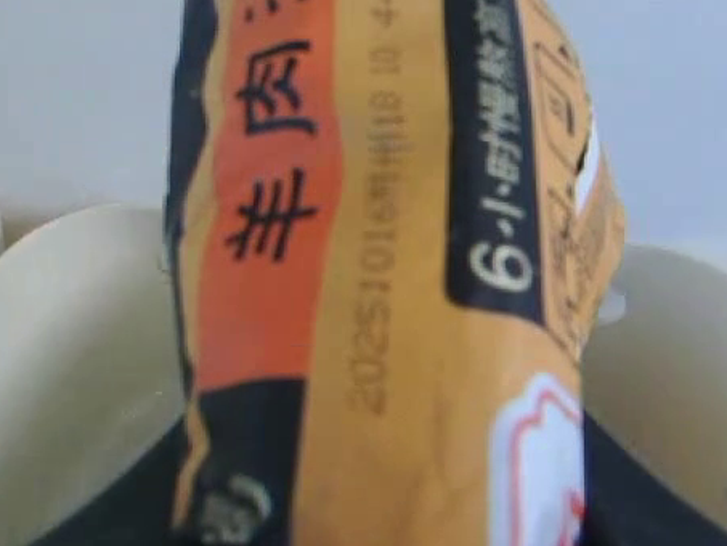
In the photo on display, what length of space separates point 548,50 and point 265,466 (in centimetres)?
5.4

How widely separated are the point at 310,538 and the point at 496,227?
0.032 metres

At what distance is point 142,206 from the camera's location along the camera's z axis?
0.427m

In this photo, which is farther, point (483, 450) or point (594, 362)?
point (594, 362)

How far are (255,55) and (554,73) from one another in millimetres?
34

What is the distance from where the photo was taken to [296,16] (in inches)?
3.19

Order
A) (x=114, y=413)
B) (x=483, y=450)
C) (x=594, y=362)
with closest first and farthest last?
1. (x=483, y=450)
2. (x=594, y=362)
3. (x=114, y=413)

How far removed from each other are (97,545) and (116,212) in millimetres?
379

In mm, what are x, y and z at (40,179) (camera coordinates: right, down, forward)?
(-171, -50, 426)

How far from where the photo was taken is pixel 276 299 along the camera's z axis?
0.073 meters

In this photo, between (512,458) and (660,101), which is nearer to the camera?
(512,458)

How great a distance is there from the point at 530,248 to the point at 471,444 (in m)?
0.020

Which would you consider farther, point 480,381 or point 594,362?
point 594,362

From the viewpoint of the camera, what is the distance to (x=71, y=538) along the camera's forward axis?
0.075 meters

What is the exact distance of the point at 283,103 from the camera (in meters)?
0.079

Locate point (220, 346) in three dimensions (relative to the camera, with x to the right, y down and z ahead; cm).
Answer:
(-1.3, 0.7, 7.4)

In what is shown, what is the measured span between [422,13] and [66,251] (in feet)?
1.264

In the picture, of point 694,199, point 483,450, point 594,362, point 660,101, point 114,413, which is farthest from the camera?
point 114,413

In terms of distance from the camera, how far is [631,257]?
36.4cm

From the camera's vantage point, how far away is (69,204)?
436mm

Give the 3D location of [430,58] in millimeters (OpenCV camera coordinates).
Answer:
(7, -22, 78)

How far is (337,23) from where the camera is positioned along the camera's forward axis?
80 mm

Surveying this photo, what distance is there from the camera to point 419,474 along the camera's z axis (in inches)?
2.64
